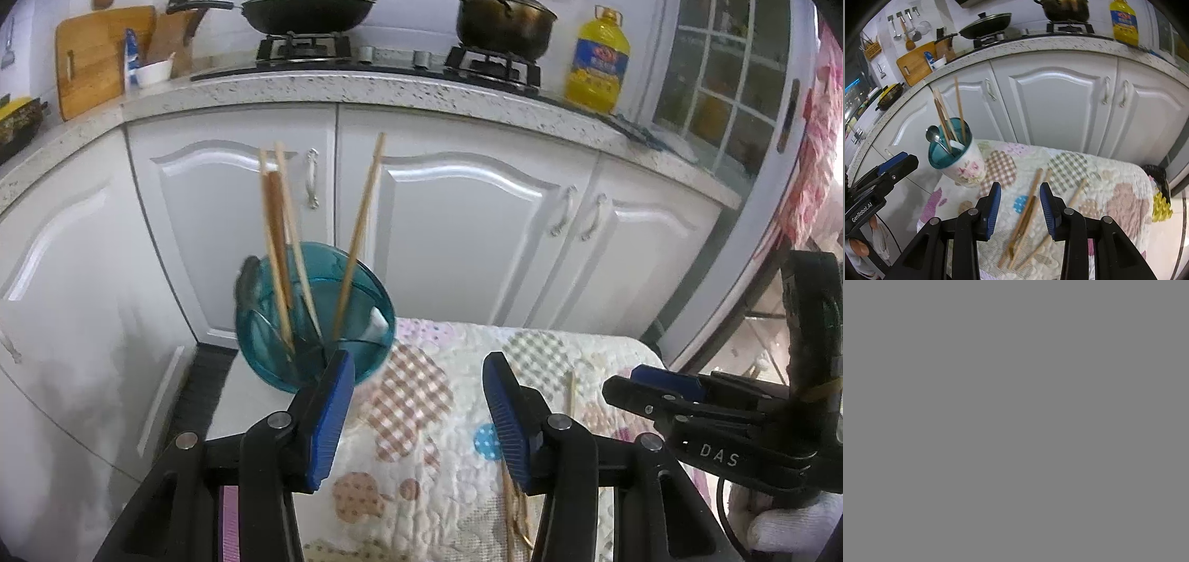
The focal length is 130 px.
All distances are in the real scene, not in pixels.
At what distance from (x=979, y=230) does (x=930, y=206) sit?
0.360 m

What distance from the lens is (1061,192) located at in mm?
265

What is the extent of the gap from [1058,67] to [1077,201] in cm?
39.4

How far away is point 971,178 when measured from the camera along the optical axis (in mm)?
294

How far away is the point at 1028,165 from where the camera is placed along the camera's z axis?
1.078ft

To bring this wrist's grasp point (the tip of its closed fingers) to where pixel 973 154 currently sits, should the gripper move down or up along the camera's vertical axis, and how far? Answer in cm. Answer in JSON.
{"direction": "up", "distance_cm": 3.3}

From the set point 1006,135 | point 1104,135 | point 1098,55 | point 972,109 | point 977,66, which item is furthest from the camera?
point 1006,135

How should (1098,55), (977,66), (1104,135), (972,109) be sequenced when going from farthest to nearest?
(972,109) > (1104,135) > (977,66) > (1098,55)

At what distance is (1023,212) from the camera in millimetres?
254

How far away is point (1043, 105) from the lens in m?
0.500

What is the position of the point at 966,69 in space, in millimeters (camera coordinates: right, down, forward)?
(-222, -353, 451)

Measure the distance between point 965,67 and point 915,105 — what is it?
36.8 centimetres

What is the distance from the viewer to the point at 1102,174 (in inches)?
10.22

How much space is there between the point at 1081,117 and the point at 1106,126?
0.392ft

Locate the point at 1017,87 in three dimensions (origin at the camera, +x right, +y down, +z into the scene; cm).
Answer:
(-0.6, -25.5, 47.2)

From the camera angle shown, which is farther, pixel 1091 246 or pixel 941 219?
pixel 941 219

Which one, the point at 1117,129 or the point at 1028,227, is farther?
the point at 1117,129

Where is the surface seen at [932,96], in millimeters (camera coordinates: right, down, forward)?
(-518, -339, 623)

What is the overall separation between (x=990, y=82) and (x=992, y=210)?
1.708 ft

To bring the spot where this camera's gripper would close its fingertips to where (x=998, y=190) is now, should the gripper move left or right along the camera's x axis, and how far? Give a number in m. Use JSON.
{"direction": "left", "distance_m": 0.018}

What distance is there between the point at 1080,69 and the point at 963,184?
48.1cm

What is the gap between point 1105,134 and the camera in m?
0.490

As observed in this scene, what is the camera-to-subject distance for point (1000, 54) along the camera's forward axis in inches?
13.71

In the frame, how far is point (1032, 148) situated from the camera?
0.357 metres

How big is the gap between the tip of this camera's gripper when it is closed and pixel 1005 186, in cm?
18.4

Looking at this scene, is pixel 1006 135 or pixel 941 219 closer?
pixel 941 219

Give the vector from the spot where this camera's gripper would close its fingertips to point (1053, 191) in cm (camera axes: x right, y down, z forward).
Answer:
(7.5, 4.7, 14.2)
